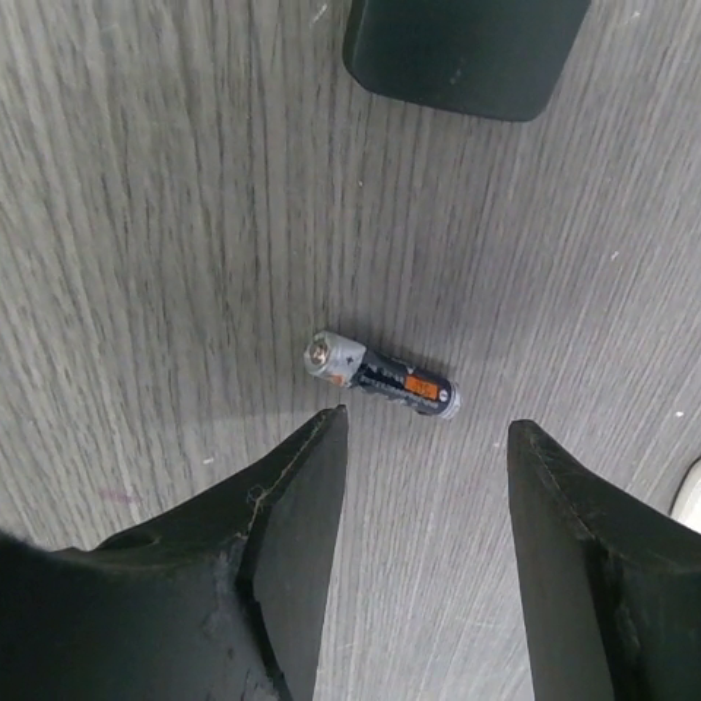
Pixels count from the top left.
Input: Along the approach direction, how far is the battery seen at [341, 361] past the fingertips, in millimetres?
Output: 5 mm forward.
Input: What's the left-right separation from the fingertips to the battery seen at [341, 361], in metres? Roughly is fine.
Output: Approximately 0.02 m left.
